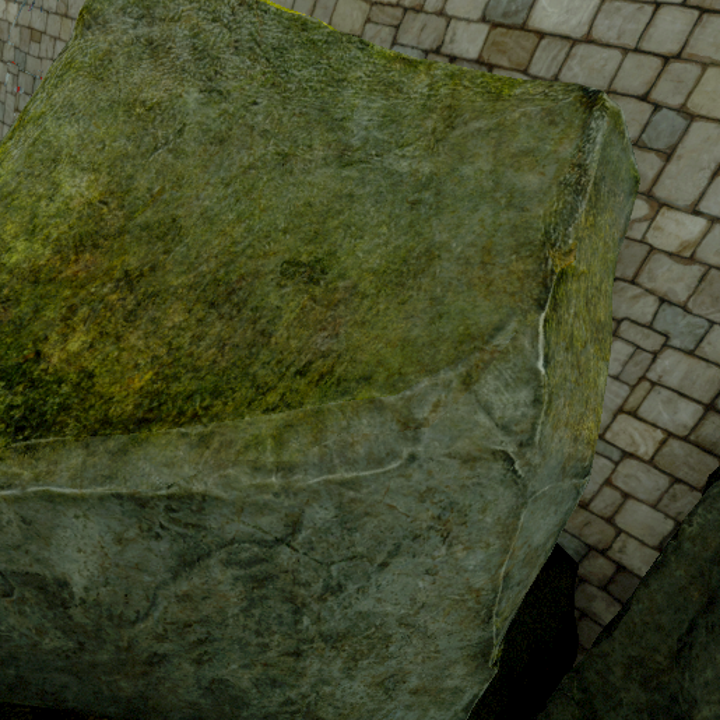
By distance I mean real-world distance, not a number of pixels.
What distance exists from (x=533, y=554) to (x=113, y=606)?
2.00 meters

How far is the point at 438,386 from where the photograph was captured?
1756 millimetres

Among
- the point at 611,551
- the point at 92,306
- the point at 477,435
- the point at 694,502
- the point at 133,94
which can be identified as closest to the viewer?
the point at 477,435

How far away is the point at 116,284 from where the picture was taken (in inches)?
87.7

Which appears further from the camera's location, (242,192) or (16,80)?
(16,80)

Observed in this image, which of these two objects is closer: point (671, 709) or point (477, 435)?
point (477, 435)

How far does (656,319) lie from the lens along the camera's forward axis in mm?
4212

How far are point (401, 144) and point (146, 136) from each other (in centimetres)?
144

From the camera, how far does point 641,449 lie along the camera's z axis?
4.36 metres

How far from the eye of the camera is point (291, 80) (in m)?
2.48

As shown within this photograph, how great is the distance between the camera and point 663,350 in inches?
166

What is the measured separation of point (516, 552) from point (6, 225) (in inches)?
119

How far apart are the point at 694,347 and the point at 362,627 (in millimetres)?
3846

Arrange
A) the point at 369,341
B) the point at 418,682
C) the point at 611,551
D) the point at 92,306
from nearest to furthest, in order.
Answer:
the point at 369,341, the point at 92,306, the point at 418,682, the point at 611,551

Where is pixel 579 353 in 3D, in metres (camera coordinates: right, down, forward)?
(0.92, -0.02, 1.91)

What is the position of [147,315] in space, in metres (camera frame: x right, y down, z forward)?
(-1.03, -0.21, 2.15)

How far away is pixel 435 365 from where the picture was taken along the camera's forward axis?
178 cm

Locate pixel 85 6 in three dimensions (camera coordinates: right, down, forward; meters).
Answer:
(-1.59, -2.04, 2.64)

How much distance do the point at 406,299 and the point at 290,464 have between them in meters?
0.85

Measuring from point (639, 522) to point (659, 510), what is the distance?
21cm

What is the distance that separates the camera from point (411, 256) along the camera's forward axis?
204 cm

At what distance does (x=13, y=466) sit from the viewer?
1.73 meters

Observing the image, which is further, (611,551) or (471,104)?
(611,551)
